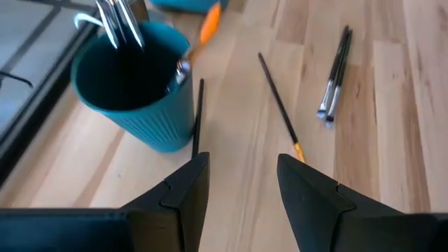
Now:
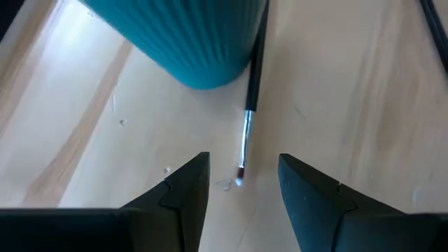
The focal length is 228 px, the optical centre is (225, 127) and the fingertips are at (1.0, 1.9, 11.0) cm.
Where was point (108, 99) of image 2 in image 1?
[110, 163]
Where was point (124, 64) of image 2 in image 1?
[119, 143]
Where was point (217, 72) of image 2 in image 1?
[175, 142]
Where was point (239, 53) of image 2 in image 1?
[185, 132]
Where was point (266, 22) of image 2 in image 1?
[201, 113]
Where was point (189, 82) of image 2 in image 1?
[160, 149]
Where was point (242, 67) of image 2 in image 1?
[188, 139]
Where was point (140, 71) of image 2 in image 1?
[129, 146]
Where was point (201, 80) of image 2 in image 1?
[166, 147]
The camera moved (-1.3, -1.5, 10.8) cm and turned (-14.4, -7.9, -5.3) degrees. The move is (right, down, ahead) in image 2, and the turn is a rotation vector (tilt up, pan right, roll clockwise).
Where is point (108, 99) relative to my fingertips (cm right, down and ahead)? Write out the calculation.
Match in image 1: (110, 163)
Lens distortion: small
Without the rotation = (110, 163) rotated by (14.4, 7.9, 5.3) degrees = (147, 96)
Disparity in x = 147 - 108 = 39 px
Pixels from centre = 147 - 225 = -78 px
Depth = (focal length × move right - pixels from centre × move ahead) / disparity = (228 × (-1.3) - (-78) × 10.8) / 39 = (-296.4 - (-842.4)) / 39 = 546 / 39 = 14.0 cm
Right of the camera = (x - centre x) × depth / focal length = (108 - 225) × 14.0 / 228 = -7.2 cm
Down from the camera = (y - centre y) × depth / focal length = (99 - 127) × 14.0 / 228 = -1.7 cm
Offset = (right, down, depth) - fingertips = (-7.2, -1.7, 14.0) - (1.0, 1.9, 11.0) = (-8.2, -3.6, 3.0) cm
Between the fingers? no
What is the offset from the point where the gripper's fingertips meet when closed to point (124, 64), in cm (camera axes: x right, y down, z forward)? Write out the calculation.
Match in image 1: (119, 143)
Lens distortion: small
Without the rotation = (119, 143) rotated by (14.4, 7.9, 5.3) degrees = (155, 78)
Disparity in x = 155 - 124 = 31 px
Pixels from centre = 155 - 225 = -70 px
Depth = (focal length × move right - pixels from centre × move ahead) / disparity = (228 × (-1.3) - (-70) × 10.8) / 31 = (-296.4 - (-756)) / 31 = 459.6 / 31 = 14.8 cm
Right of the camera = (x - centre x) × depth / focal length = (124 - 225) × 14.8 / 228 = -6.6 cm
Down from the camera = (y - centre y) × depth / focal length = (64 - 127) × 14.8 / 228 = -4.1 cm
Offset = (right, down, depth) - fingertips = (-6.6, -4.1, 14.8) - (1.0, 1.9, 11.0) = (-7.6, -6.0, 3.8) cm
Between the fingers? no
